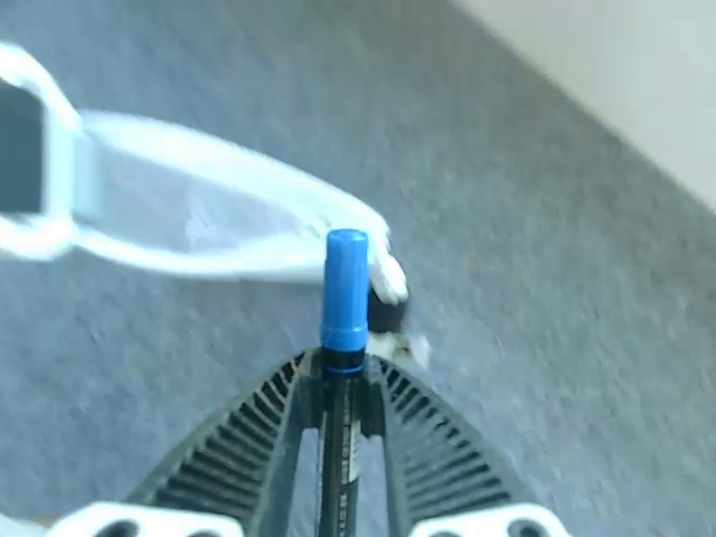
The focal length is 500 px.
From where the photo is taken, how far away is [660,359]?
0.35 metres

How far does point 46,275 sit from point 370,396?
31.9 cm

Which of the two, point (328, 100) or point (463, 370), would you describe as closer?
point (463, 370)

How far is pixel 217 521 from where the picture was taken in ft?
0.24

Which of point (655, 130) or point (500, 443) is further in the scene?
point (655, 130)

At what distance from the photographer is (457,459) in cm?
9.1

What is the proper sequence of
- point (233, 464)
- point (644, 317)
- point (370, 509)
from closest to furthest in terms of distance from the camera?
point (233, 464), point (370, 509), point (644, 317)

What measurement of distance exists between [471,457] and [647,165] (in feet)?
1.40

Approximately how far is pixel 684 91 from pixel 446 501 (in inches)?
17.47

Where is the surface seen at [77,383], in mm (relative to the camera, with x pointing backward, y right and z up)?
(-314, -183, -71)

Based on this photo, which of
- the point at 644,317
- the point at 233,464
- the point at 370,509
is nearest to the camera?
the point at 233,464

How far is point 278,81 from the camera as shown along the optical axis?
1.448 ft

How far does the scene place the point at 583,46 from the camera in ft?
1.48

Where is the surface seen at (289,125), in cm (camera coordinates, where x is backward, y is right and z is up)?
(-42.0, -6.9, 11.9)

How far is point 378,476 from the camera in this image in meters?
0.28

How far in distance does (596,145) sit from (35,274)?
0.45m

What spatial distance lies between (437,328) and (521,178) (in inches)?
6.07

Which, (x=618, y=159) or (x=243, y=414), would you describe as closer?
(x=243, y=414)

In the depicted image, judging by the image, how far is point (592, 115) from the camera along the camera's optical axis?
456 mm

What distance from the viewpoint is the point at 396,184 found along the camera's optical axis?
0.40 metres

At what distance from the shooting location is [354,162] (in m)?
0.41

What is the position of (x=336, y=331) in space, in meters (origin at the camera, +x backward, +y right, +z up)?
(-0.121, -0.009, -0.015)

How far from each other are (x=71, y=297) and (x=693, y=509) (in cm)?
42.0
